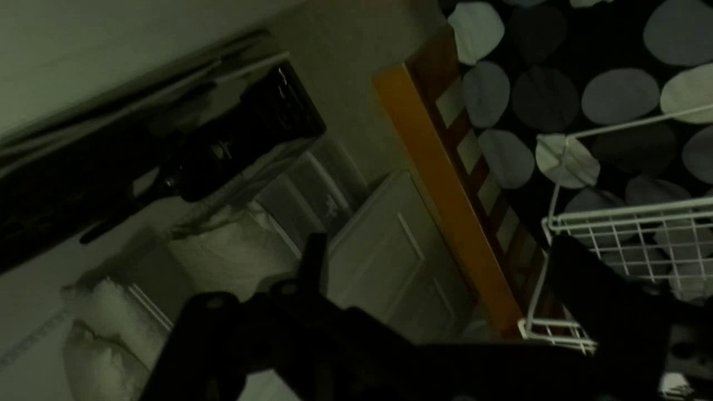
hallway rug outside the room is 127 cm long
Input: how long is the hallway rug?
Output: 127 cm
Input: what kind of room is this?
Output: a dim bedroom
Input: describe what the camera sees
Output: A dark, tilted view of a bedroom with a slatted wooden bed end, black bedding with grey and white circles, a white wire basket, and pale cushions, with the dark gripper at the bottom.
Input: Please report the distance between the lens and the spot at pixel x=419, y=40. (Unit: feet) Tell me briefly.
Output: About 4.9 ft from the camera.
Input: Under 1.5 ft from the camera, the footboard at pixel x=434, y=166? Reply YES or NO.
Output: NO
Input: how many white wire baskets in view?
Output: one
